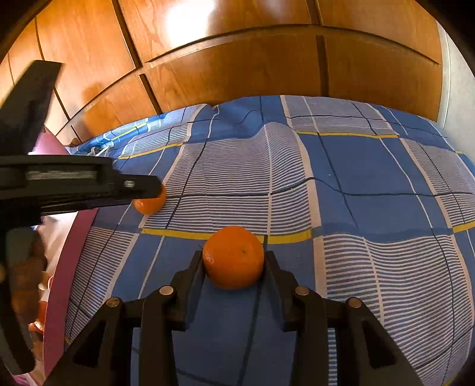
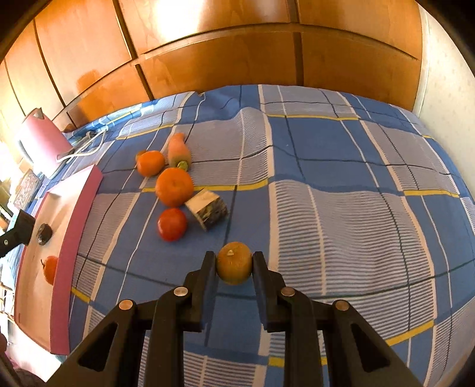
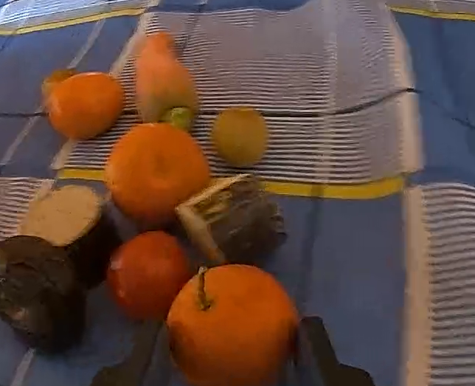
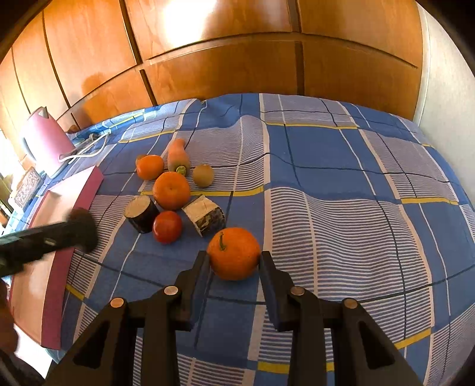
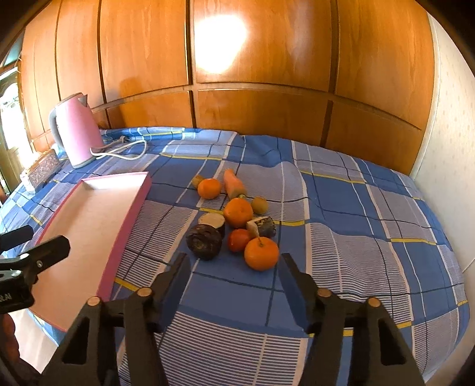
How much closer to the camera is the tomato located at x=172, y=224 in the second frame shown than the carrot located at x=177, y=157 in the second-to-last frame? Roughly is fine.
64 millimeters.
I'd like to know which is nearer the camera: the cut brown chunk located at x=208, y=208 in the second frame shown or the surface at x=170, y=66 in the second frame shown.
The cut brown chunk located at x=208, y=208 in the second frame shown.
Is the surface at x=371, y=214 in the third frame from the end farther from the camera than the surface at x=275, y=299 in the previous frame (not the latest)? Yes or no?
Yes.
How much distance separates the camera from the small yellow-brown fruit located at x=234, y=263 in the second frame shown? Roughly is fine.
110 millimeters.
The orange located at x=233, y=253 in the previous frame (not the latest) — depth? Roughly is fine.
114 millimeters.
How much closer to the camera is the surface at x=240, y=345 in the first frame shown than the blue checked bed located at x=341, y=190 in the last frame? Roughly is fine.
232 millimeters.
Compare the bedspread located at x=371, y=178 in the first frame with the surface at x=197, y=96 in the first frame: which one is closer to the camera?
The bedspread located at x=371, y=178 in the first frame.
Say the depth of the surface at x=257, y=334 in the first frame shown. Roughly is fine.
90 millimeters.
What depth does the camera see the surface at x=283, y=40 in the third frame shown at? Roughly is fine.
258 millimeters.
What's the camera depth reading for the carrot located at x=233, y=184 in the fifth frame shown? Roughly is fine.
291 millimeters.
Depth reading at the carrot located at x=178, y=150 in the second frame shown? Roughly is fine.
211 millimeters.
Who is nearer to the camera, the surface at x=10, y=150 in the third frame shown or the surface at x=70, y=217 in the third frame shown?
The surface at x=70, y=217 in the third frame shown.
